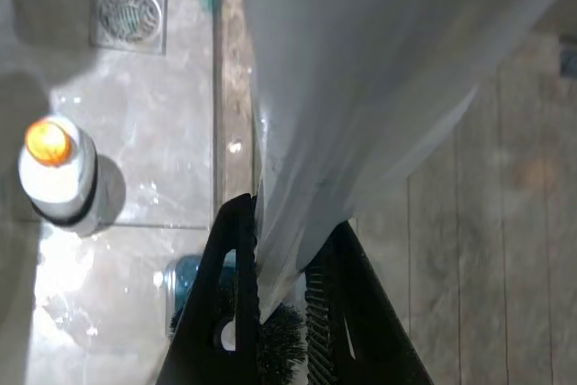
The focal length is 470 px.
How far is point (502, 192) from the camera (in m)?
0.736
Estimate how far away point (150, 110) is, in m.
0.637
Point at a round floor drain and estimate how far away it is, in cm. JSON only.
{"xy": [129, 10], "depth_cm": 64.8}
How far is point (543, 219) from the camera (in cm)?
74.8
